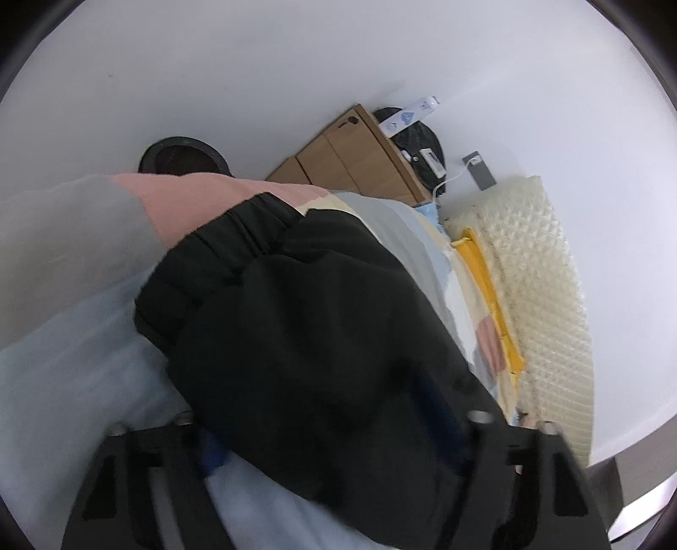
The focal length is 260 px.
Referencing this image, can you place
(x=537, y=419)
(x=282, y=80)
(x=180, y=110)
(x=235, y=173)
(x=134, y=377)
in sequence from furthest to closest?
(x=537, y=419), (x=235, y=173), (x=282, y=80), (x=180, y=110), (x=134, y=377)

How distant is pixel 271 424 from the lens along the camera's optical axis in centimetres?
7.4

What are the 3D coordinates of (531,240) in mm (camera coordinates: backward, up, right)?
(-794, 218, 769)

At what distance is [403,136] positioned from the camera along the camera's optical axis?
749 mm

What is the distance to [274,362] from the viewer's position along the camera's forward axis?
0.252 ft

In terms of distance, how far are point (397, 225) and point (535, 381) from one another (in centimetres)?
108.0

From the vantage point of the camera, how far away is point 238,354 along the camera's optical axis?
0.075 metres

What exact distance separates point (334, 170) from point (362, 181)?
10.7 cm

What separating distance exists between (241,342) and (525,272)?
1092 mm

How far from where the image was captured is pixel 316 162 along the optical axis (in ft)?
2.628

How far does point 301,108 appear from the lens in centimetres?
60.6

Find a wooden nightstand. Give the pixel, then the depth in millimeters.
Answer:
(347, 157), 747 millimeters

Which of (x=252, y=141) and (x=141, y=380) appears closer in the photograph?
(x=141, y=380)

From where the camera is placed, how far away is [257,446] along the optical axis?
0.236 ft

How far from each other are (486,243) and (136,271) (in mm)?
1054

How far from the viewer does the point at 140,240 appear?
0.296 ft

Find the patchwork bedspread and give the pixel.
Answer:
[64,381]

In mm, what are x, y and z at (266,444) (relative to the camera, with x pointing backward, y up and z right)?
(-72, -48, -22)

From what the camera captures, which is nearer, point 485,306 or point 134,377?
point 134,377
